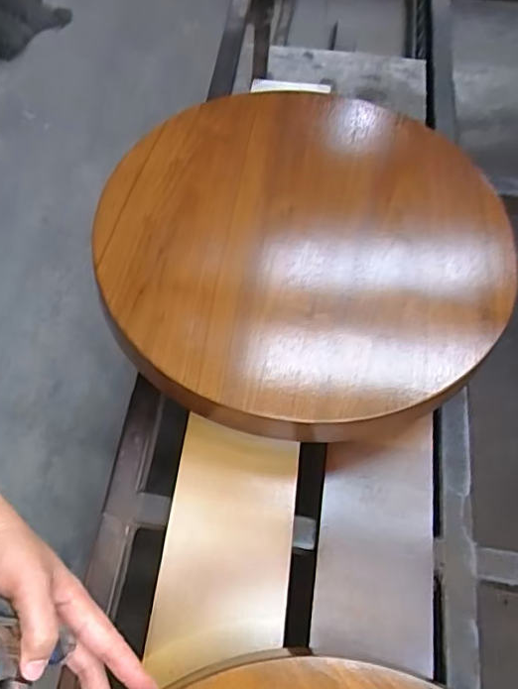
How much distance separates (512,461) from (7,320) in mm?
1175

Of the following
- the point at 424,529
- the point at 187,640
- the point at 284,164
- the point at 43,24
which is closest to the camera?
the point at 187,640

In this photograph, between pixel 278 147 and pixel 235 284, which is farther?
pixel 278 147

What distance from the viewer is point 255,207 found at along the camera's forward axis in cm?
57.2

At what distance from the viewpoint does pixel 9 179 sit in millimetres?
1626

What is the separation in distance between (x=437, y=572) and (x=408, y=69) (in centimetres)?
107.4

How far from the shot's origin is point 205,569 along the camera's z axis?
483 millimetres

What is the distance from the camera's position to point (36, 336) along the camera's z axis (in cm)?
135.5

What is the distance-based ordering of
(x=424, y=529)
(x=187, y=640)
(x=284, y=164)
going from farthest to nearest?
1. (x=284, y=164)
2. (x=424, y=529)
3. (x=187, y=640)

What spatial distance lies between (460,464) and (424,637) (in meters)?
0.171

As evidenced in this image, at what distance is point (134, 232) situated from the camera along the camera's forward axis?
0.548 m

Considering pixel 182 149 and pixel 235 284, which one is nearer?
pixel 235 284

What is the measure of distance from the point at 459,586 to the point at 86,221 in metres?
1.389

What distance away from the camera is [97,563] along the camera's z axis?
493 mm

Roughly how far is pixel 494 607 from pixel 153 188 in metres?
0.633

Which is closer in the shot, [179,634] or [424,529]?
[179,634]

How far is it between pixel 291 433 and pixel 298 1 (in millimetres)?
1803

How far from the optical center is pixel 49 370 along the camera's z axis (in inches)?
51.68

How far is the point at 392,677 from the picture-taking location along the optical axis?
1.208 ft

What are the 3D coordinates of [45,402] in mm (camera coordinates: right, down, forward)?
(-509, 139, 1267)

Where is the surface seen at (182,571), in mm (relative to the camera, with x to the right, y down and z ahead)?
(-70, 202, 479)

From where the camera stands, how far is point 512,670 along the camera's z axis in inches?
25.87

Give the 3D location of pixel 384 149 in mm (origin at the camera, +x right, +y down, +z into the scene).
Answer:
(133, -211, 620)
